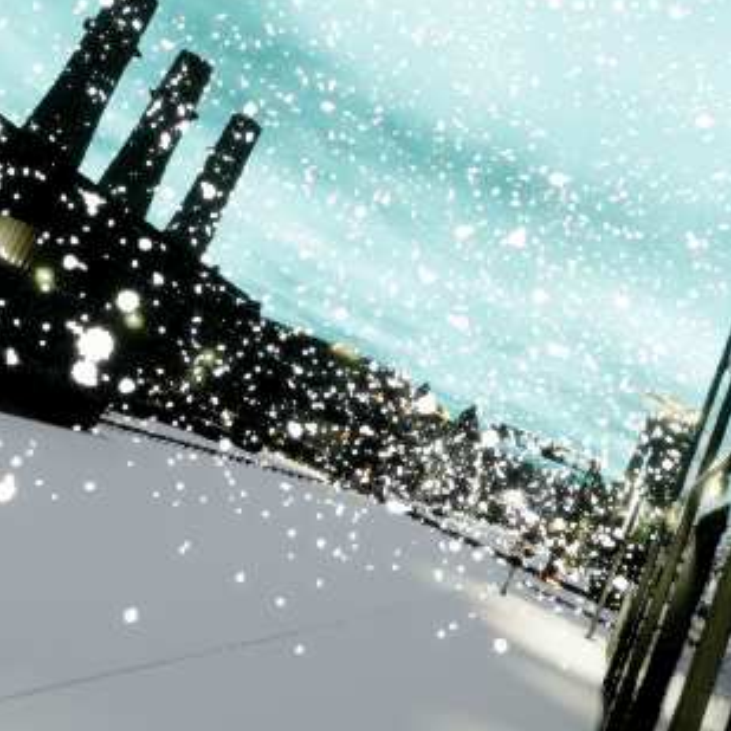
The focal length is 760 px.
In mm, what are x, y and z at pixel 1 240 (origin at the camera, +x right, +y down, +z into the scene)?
(-18055, -6396, 38703)

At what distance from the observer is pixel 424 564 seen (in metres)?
33.1

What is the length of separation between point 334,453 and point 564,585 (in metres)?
22.0

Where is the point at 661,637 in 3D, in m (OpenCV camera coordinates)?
(4.96, 4.49, 12.64)

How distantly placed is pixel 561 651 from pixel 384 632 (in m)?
10.5

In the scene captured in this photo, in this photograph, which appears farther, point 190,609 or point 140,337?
point 140,337

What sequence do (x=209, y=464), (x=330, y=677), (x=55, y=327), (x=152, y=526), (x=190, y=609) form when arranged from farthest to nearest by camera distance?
(x=209, y=464), (x=55, y=327), (x=152, y=526), (x=190, y=609), (x=330, y=677)

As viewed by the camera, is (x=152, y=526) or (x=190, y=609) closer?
(x=190, y=609)

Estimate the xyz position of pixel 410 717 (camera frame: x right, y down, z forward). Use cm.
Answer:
(67, 486, 1085)

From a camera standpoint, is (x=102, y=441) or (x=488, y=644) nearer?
(x=488, y=644)

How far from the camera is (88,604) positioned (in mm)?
10630

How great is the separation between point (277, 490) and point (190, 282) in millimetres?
25738

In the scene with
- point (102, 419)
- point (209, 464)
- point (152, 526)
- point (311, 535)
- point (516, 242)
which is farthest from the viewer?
point (209, 464)

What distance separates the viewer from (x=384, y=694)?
1141 centimetres

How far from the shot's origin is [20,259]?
125ft

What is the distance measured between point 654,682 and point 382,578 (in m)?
12.3

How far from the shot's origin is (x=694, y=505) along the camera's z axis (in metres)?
13.9

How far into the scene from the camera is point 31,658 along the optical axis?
8335 mm

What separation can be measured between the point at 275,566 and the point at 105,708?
450 inches

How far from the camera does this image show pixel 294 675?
1051cm

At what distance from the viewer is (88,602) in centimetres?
1073

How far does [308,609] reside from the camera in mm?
15838

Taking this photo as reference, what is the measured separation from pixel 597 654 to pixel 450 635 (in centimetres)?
1101
